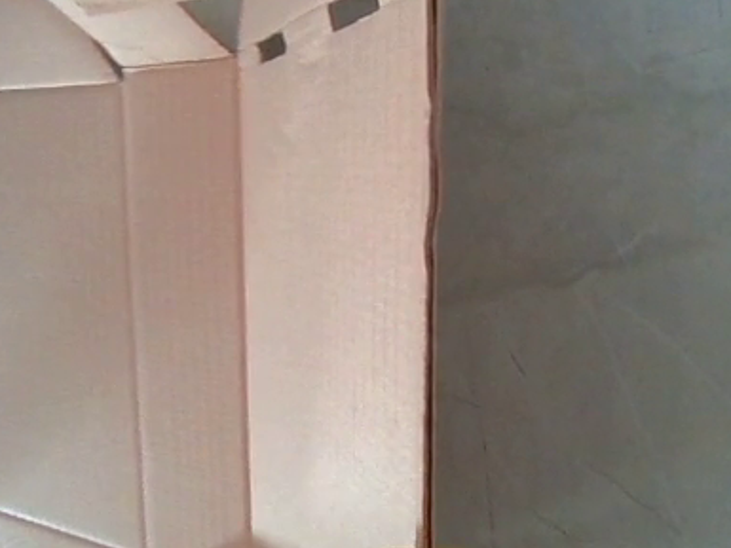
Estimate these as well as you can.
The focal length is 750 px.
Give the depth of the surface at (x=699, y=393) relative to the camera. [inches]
I'd say 5.6 inches.

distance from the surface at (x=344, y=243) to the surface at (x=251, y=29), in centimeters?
5.7 centimeters

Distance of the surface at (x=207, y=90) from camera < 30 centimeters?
yes

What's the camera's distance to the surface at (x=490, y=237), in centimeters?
16.0 centimeters.

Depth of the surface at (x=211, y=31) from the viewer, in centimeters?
About 18.7 centimeters from the camera.

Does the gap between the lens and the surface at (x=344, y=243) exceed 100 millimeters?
yes

